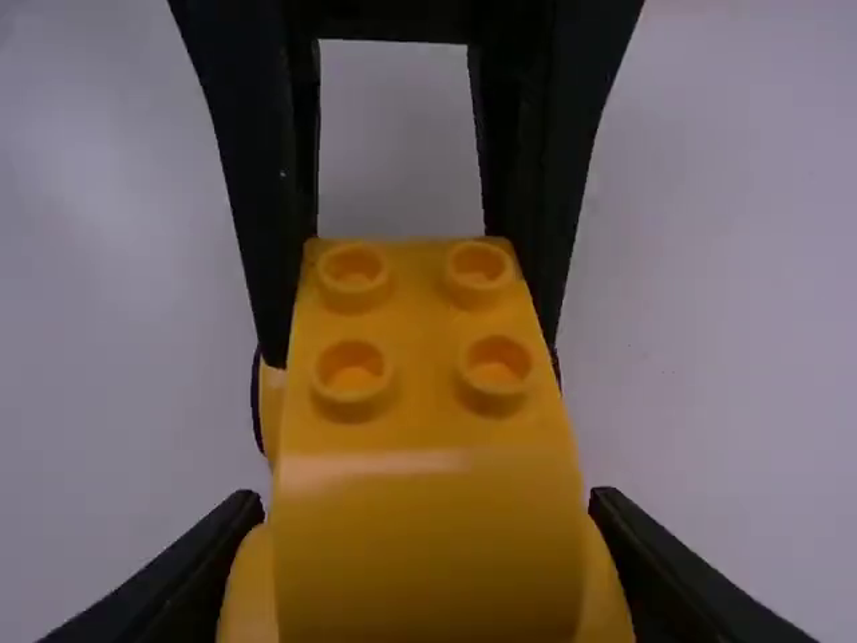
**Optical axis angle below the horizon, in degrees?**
approx. 48 deg

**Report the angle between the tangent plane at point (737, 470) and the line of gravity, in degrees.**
approx. 90 deg

